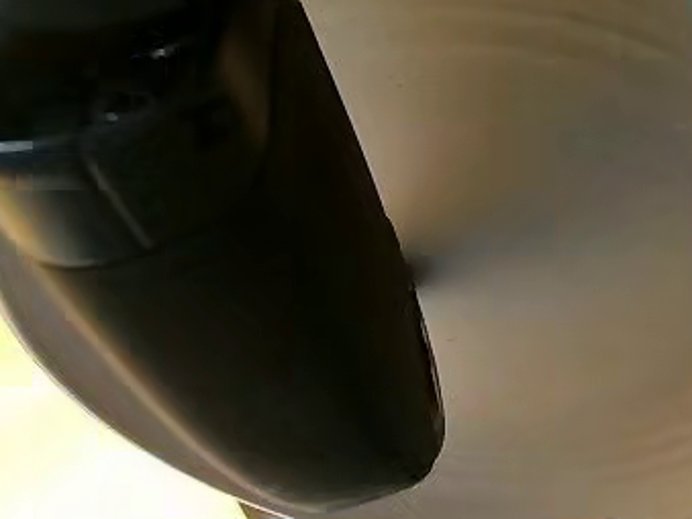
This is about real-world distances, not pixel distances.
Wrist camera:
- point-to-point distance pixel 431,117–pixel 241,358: 6.4 cm
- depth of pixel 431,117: 11.6 cm
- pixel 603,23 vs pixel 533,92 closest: pixel 603,23
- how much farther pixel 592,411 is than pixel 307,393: 8.5 cm
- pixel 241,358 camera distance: 7.3 cm
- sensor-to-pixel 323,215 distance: 6.8 cm
